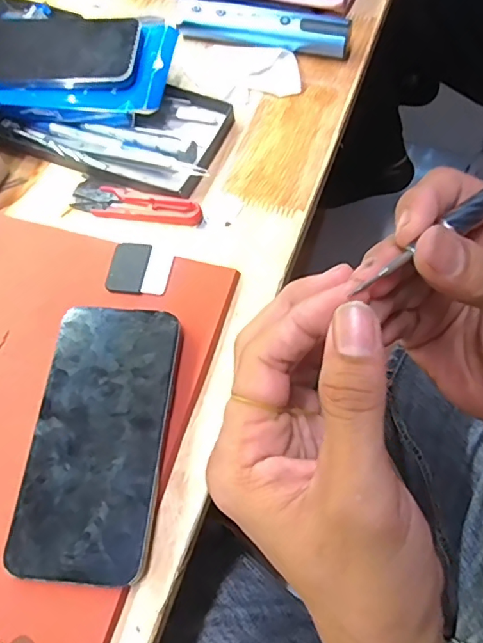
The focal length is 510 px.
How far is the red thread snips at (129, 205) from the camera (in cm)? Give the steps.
Edges: (73, 193), (202, 221)
Physical size ~ 10.1 cm
Size in pixels = sqrt((202 - 73)**2 + (221 - 193)**2) = 132 px
Depth = focal length * physical size / size in pixels = 510 * 10.1 / 132 = 39.0 cm
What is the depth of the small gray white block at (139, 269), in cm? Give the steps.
Edges: (108, 269), (171, 269)
Physical size ~ 4.4 cm
Size in pixels = 171 - 108 = 63 px
Depth = focal length * physical size / size in pixels = 510 * 4.4 / 63 = 35.6 cm
